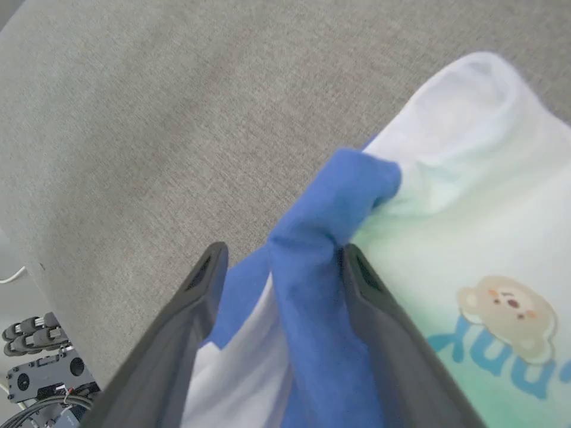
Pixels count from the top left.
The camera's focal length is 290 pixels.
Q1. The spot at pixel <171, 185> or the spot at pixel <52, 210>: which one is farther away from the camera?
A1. the spot at pixel <52, 210>

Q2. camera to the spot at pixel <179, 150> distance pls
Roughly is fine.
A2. 17 cm

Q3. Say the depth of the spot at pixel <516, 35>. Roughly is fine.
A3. 12 cm

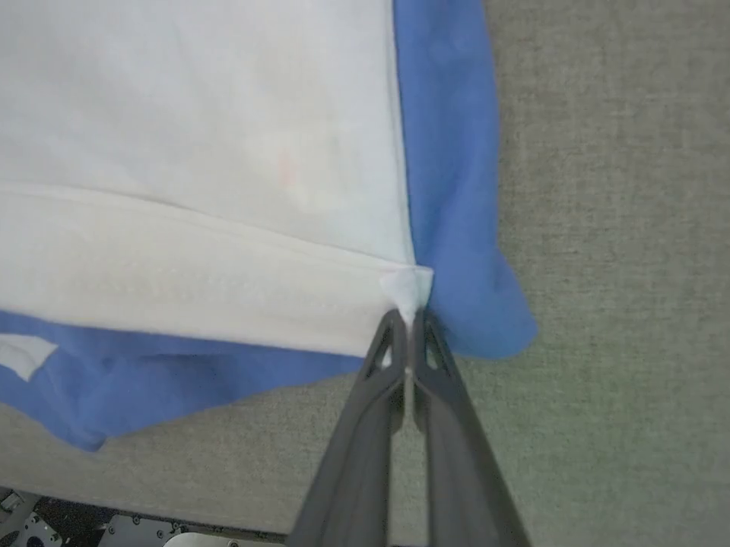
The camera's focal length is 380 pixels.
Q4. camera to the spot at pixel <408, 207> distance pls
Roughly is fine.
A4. 9 cm

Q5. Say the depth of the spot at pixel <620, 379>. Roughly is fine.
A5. 9 cm

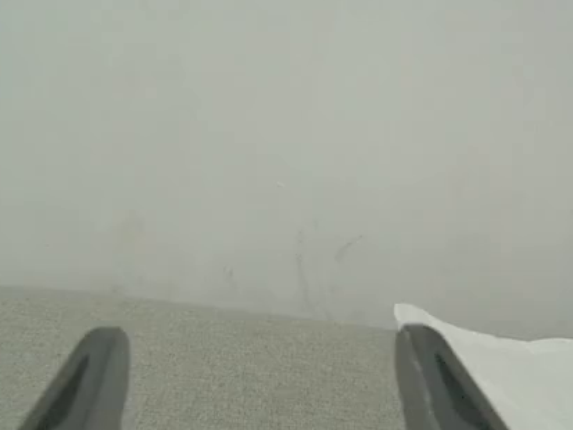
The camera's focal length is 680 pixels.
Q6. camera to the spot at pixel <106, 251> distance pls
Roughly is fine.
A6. 61 cm

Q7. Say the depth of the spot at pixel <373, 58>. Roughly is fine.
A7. 53 cm

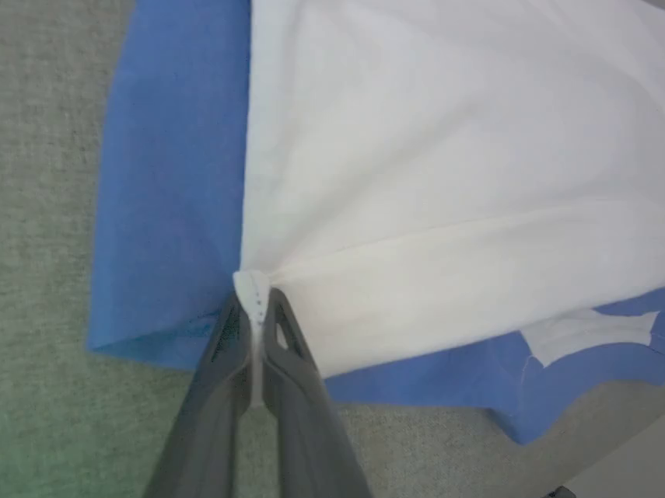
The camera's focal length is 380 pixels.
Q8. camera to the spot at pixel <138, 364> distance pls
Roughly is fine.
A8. 8 cm

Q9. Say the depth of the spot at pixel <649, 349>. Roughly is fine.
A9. 21 cm

